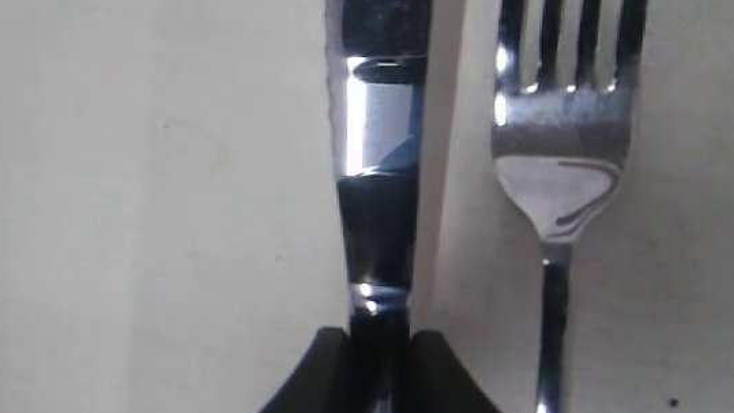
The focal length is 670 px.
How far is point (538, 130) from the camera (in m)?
0.125
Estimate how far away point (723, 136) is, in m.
0.118
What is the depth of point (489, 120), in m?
0.127
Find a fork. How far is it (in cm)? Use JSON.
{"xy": [563, 127], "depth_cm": 12.3}
